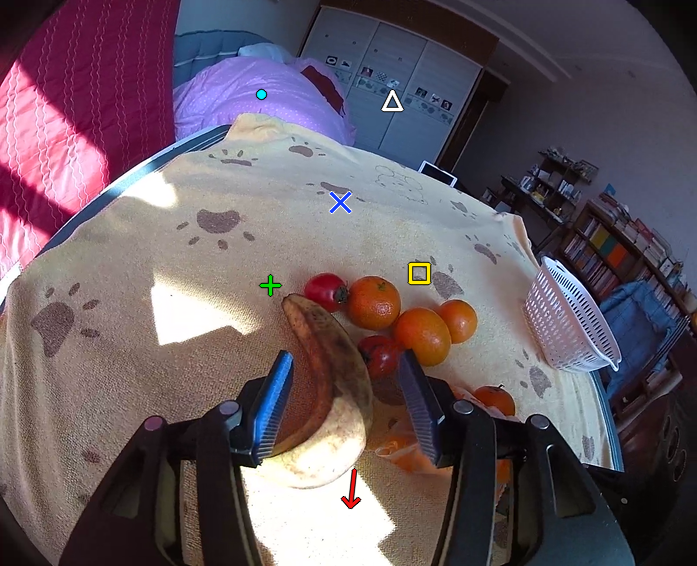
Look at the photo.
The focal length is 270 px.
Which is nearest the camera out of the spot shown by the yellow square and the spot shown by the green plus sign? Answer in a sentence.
Comparing the spot shown by the yellow square and the spot shown by the green plus sign, the smaller distance from the camera belongs to the spot shown by the green plus sign.

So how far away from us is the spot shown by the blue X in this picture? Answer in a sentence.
The spot shown by the blue X has a depth from the camera of 30.1 cm.

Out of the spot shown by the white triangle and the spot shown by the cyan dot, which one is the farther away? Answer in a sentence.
Of the spot shown by the white triangle and the spot shown by the cyan dot, the more remote from the camera is the spot shown by the white triangle.

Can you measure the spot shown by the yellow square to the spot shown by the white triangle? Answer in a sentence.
In the real scene, the spot shown by the yellow square and the spot shown by the white triangle are separated by 372.6 cm, point to point.

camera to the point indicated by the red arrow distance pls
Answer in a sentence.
The point indicated by the red arrow is at a depth of 10.5 cm.

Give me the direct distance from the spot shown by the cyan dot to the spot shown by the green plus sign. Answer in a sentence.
The 3D distance between the spot shown by the cyan dot and the spot shown by the green plus sign comes to 106.5 cm.

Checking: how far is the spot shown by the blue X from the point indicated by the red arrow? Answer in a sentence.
distance from the spot shown by the blue X to the point indicated by the red arrow is roughly 28.8 cm

